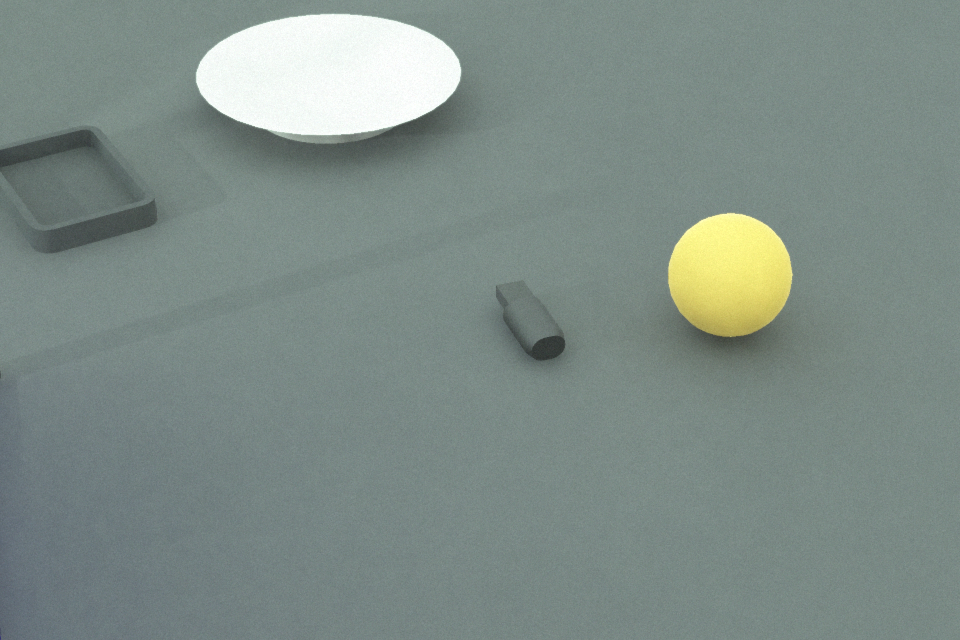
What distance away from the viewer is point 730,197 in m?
0.934

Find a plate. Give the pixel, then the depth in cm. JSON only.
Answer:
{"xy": [328, 76], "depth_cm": 102.9}

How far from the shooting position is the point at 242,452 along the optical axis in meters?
0.761

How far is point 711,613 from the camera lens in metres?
0.686

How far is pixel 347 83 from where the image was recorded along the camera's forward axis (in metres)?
1.022

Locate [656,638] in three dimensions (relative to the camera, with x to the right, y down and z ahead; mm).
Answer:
(64, 116, 675)

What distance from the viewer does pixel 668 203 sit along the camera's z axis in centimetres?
92.8

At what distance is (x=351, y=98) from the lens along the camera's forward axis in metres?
1.008

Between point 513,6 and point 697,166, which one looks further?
point 513,6

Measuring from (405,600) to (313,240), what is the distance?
25.6 cm

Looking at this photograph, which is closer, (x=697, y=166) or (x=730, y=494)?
(x=730, y=494)

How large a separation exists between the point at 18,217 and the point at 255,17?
0.258 m

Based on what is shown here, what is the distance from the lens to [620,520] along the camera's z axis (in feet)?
2.391

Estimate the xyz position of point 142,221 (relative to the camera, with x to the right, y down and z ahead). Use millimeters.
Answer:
(-163, -48, 901)

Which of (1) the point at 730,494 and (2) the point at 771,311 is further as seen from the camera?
(2) the point at 771,311

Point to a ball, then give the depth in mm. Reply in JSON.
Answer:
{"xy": [730, 275], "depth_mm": 797}

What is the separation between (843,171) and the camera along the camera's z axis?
0.956 metres

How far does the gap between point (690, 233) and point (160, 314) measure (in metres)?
0.241

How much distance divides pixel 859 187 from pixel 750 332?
16.1 cm
